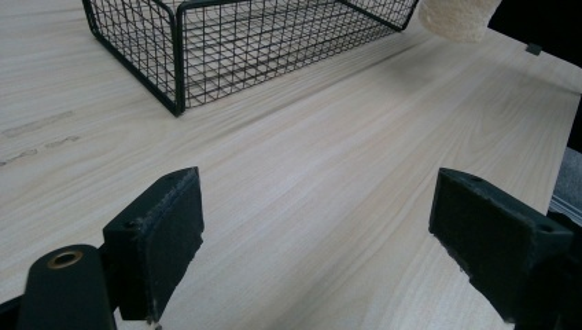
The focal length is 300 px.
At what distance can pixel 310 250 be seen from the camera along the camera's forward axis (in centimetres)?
17.5

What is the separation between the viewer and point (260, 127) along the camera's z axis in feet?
0.785

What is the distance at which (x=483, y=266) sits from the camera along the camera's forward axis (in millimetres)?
77

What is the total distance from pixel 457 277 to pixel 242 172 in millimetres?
151

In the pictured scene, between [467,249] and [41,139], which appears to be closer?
[467,249]

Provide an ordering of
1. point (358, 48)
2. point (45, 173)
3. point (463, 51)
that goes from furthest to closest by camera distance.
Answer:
point (463, 51) → point (358, 48) → point (45, 173)

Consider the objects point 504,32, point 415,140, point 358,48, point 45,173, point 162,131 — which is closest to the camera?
point 45,173

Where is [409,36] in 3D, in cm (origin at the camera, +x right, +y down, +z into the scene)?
(17.1, -18.6, 42.9)

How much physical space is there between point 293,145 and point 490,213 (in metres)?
0.168

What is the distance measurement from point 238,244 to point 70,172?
113mm

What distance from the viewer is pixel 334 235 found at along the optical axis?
0.606ft

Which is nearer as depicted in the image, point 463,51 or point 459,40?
point 459,40

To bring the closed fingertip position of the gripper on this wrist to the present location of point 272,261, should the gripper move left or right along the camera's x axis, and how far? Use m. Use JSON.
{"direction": "left", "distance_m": 0.020}

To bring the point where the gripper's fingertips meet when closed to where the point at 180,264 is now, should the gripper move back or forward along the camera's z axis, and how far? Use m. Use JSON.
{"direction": "back", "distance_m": 0.033}

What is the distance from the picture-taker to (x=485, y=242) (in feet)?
0.249

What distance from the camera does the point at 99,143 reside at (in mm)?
199

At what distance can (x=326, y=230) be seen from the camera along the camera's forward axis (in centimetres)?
18.6

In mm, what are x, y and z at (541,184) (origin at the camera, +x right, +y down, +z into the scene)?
(216, 17, 255)

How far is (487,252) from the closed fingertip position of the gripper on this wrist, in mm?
58

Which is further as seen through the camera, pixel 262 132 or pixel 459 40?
pixel 459 40

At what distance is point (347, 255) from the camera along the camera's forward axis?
0.584 ft

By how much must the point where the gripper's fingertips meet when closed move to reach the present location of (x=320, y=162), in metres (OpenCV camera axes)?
(0.012, -0.009, 0.111)

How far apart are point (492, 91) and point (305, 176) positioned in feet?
0.959

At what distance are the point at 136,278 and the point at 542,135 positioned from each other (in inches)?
15.35

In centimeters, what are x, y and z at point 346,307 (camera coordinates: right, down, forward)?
(2.9, 7.5, 15.7)

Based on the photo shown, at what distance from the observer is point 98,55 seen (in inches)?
10.39

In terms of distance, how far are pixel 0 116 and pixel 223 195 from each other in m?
0.162
